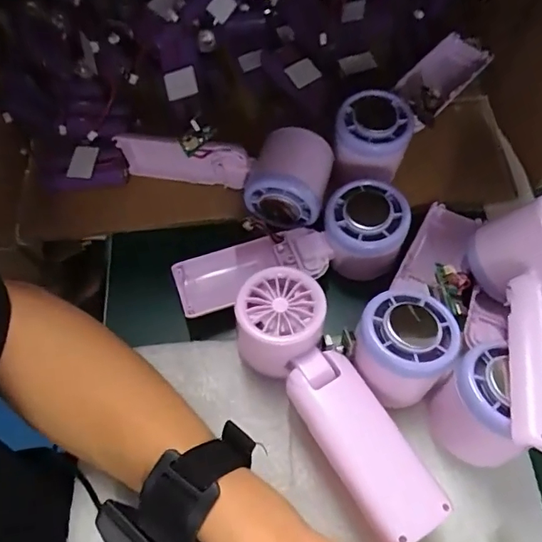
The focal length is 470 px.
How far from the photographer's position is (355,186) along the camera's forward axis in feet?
1.08

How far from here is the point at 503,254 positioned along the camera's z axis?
1.002ft

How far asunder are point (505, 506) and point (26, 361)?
29.1 centimetres

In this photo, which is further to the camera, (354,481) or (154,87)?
(154,87)

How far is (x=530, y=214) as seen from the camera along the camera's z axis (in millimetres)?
297

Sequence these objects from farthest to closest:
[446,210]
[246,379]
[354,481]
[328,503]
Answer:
[446,210] > [246,379] > [328,503] > [354,481]

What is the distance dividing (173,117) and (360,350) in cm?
25.9

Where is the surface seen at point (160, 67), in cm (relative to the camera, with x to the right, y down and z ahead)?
(-8.9, -16.4, 38.3)

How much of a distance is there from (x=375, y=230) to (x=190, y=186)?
0.16m

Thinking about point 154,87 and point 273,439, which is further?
point 154,87

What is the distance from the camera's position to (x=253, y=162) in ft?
1.14

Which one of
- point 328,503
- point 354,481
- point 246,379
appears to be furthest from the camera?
point 246,379

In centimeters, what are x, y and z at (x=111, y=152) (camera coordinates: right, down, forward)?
(-13.0, -9.6, 38.2)

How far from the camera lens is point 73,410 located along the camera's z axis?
10.23 inches

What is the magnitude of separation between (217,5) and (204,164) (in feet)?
0.47

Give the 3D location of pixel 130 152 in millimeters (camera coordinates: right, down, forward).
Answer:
(-111, -93, 371)

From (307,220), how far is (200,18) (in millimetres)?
202

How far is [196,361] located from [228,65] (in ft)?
0.84

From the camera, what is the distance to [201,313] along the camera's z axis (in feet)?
1.05

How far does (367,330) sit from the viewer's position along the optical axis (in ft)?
0.90

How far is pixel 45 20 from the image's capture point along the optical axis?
36.8cm

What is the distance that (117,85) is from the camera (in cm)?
38.8

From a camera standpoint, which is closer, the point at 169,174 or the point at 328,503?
the point at 328,503
